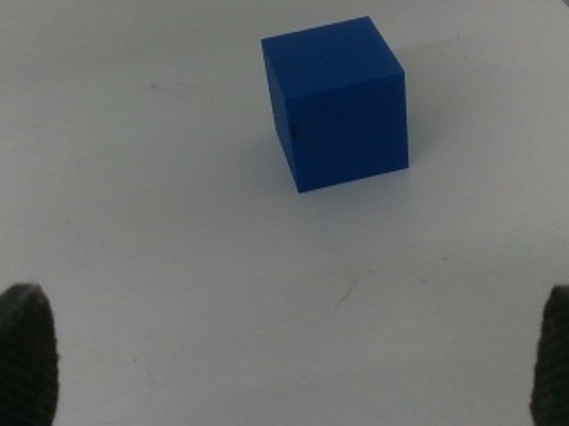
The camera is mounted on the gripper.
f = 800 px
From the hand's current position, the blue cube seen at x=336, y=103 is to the right.
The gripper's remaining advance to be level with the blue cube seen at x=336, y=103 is 8.1 inches.
